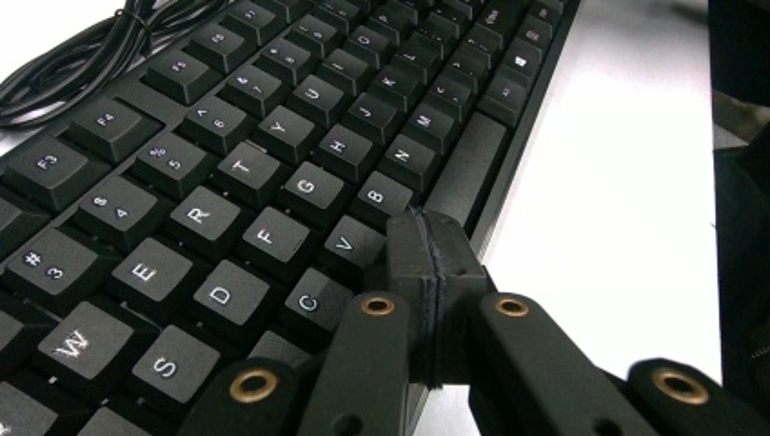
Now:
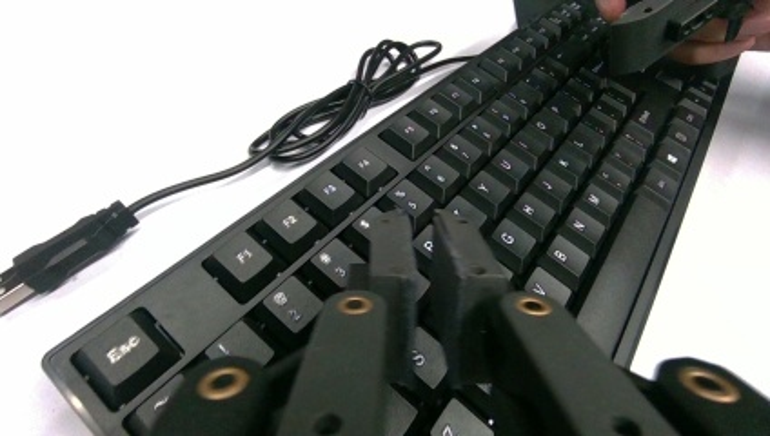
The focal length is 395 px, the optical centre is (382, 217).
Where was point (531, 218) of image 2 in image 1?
[340, 155]
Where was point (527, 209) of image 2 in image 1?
[336, 145]
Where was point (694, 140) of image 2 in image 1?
[548, 38]
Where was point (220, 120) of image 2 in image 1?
out of view
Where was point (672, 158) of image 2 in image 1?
[521, 61]
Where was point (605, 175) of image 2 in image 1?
[440, 90]
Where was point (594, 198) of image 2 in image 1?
[424, 120]
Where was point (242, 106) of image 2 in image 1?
out of view
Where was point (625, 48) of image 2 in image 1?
out of view
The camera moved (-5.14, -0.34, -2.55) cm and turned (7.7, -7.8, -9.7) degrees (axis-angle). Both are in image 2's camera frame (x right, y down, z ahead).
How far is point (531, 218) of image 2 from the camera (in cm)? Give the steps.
Same point in image 1: (340, 155)
Lens distortion: small
With the camera's turn undone = (340, 155) rotated by (-7.7, 7.8, 9.7) degrees = (400, 207)
Disparity in x = 400 - 531 = -131 px
Pixels from centre = 400 - 382 = 18 px
Depth = (focal length * move right - pixels from centre * move ahead) / disparity = (395 * (-5.14) - 18 * (-2.55)) / (-131) = (-2030.3 - (-45.9)) / (-131) = -1984.4 / (-131) = 15.1 cm
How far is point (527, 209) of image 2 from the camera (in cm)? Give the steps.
Same point in image 1: (336, 145)
Lens distortion: small
With the camera's turn undone = (336, 145) rotated by (-7.7, 7.8, 9.7) degrees = (398, 197)
Disparity in x = 398 - 527 = -129 px
Pixels from centre = 398 - 382 = 16 px
Depth = (focal length * move right - pixels from centre * move ahead) / disparity = (395 * (-5.14) - 16 * (-2.55)) / (-129) = (-2030.3 - (-40.8)) / (-129) = -1989.5 / (-129) = 15.4 cm
